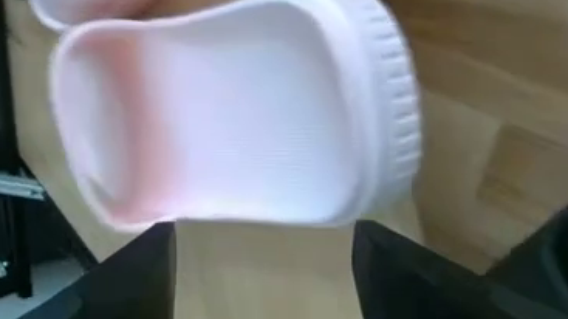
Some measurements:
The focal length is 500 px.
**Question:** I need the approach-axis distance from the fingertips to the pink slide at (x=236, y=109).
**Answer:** 0.095 m

